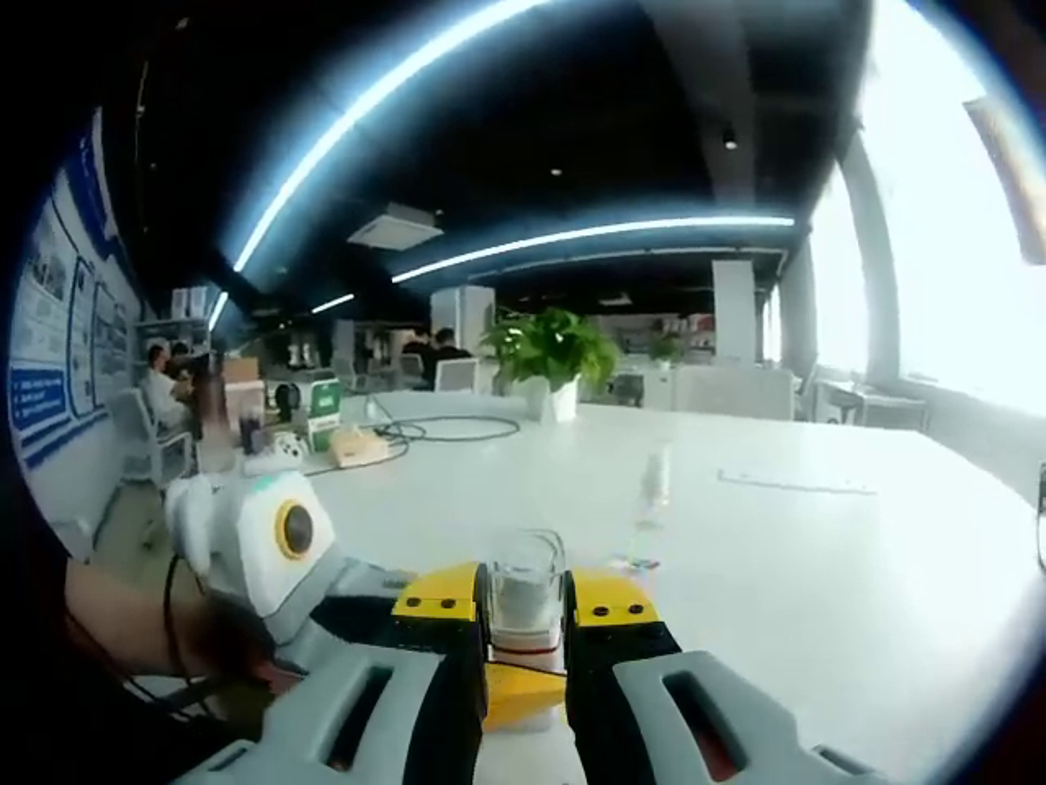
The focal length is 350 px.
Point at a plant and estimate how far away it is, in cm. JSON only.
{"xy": [553, 344], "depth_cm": 85.7}
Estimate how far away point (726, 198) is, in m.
2.69
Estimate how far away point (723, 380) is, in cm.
112.3
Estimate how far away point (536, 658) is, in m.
0.11
